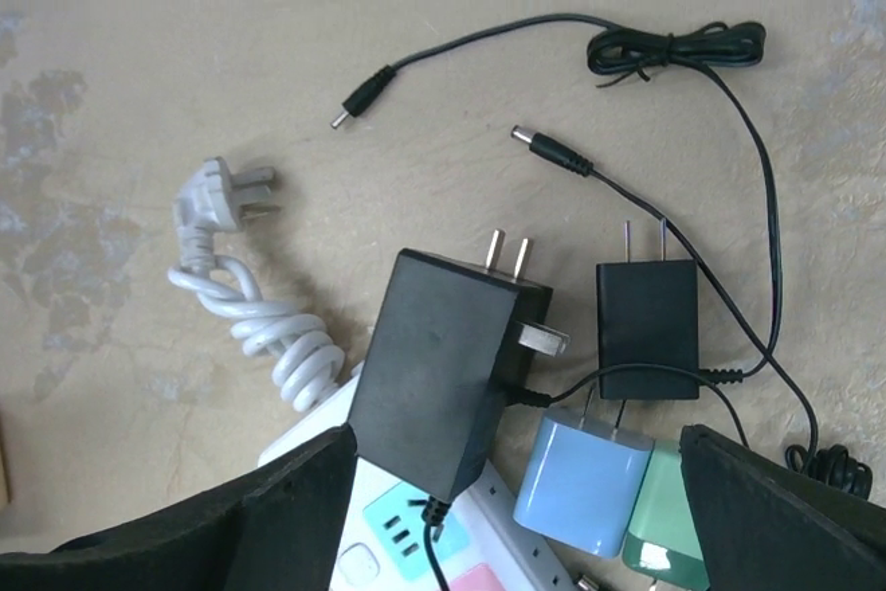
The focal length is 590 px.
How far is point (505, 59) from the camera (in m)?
0.236
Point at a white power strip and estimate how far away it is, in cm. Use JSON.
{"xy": [403, 551], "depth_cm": 22.4}
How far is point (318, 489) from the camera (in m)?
0.120
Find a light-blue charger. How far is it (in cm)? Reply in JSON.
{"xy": [584, 477], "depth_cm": 20.9}
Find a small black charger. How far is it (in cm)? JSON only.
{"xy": [647, 329], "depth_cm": 20.3}
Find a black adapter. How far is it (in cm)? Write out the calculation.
Location: (443, 376)
Opposite edges: (384, 468), (498, 270)
Apparent size = √((498 - 384)² + (468 - 270)²) = 228 px
Actual size ≈ 7.4 cm
Distance from the camera = focal length · actual size / apparent size = 590 · 7.4 / 228 = 19.1 cm
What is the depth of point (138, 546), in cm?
7.0
